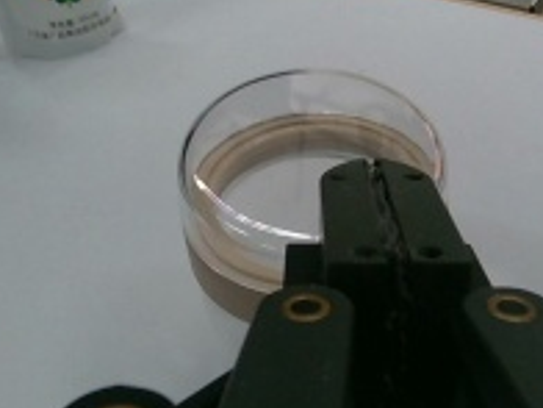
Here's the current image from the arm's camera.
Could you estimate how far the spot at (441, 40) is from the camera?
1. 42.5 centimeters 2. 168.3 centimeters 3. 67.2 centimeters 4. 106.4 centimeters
1
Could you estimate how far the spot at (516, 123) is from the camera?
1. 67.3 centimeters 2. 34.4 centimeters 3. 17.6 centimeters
2
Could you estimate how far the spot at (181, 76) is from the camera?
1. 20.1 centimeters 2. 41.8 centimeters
2
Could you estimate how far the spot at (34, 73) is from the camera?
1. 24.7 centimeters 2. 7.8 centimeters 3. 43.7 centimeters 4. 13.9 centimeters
3
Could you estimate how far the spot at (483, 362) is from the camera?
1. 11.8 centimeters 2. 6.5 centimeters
2
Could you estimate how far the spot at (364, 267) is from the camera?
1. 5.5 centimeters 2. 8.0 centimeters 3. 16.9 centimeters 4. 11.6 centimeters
2
